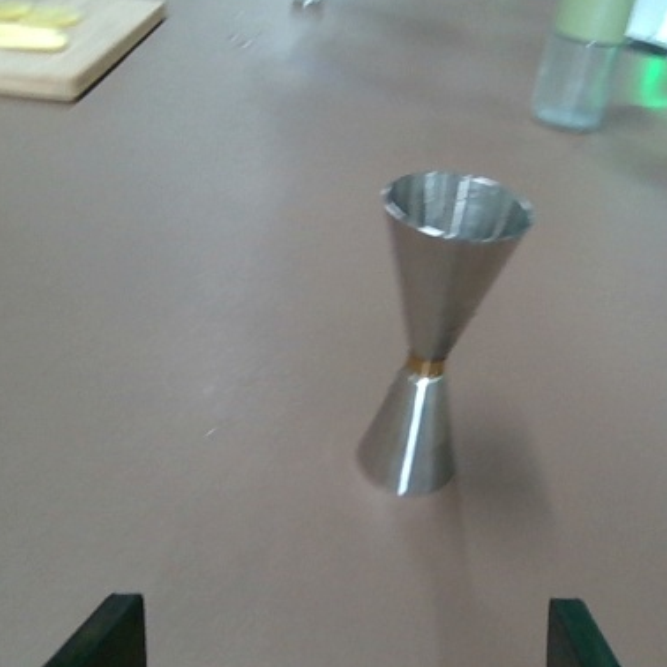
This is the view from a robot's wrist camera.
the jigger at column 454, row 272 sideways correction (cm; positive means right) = 2.9
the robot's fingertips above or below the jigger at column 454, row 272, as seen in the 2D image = below
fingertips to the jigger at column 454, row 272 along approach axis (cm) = 5.3
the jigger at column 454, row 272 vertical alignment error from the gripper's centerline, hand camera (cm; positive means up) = 8.2
